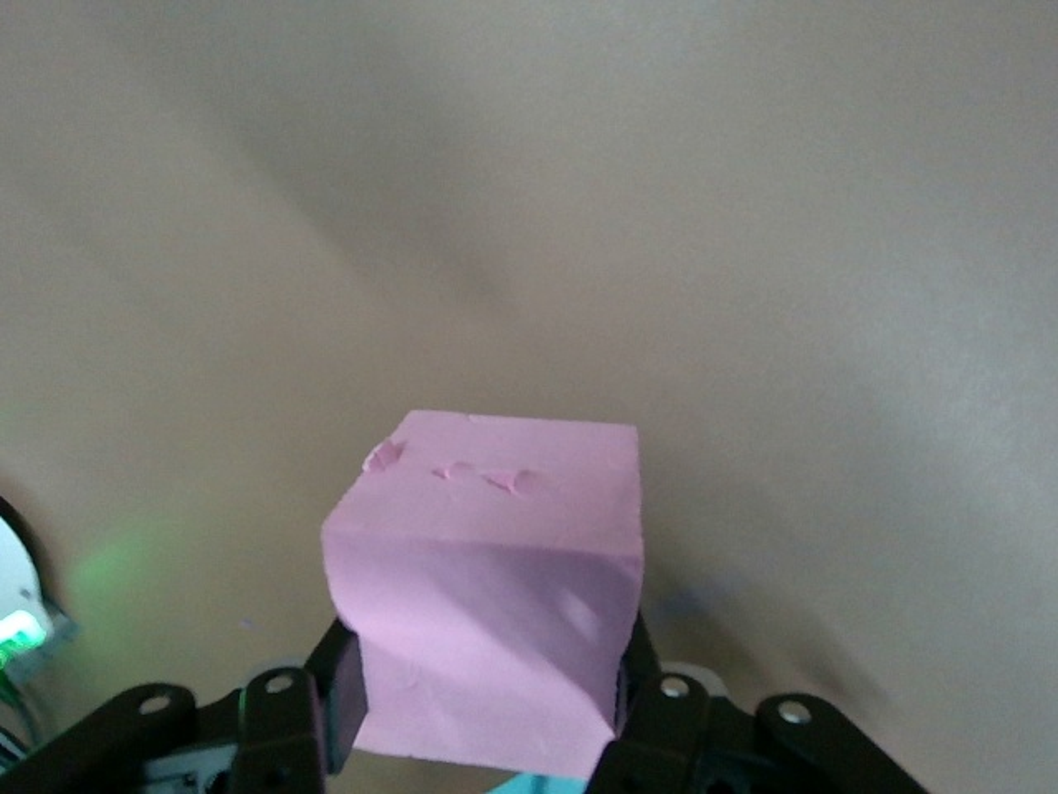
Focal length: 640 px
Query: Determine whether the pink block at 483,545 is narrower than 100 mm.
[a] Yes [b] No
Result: [a]
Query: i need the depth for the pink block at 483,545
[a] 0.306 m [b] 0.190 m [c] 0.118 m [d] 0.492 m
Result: [c]
